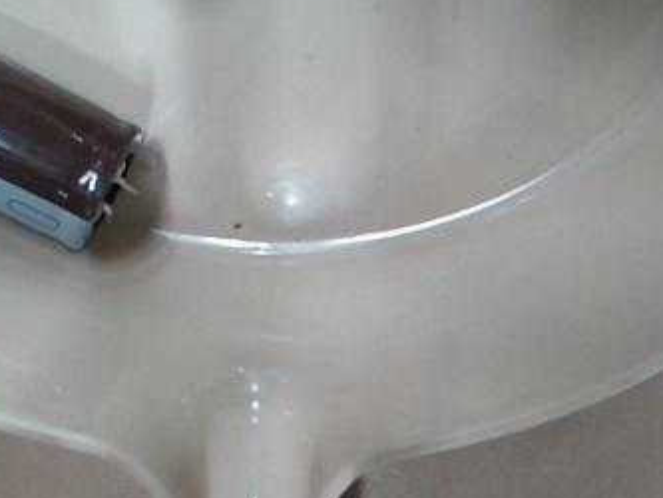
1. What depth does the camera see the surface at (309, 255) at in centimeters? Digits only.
18.9
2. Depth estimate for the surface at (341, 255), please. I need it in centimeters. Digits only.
18.8
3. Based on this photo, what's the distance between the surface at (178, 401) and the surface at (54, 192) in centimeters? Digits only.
5.4
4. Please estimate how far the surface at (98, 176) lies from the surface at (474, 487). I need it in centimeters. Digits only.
12.4
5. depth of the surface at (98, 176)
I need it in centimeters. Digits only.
17.2
